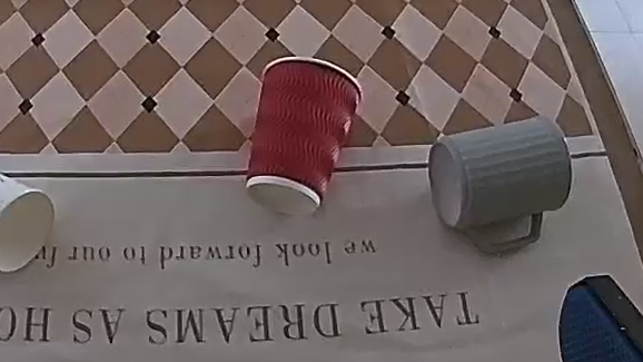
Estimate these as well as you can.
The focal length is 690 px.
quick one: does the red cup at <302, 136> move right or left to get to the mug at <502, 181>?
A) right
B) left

A) right

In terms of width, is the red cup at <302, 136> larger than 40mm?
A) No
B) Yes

B) Yes

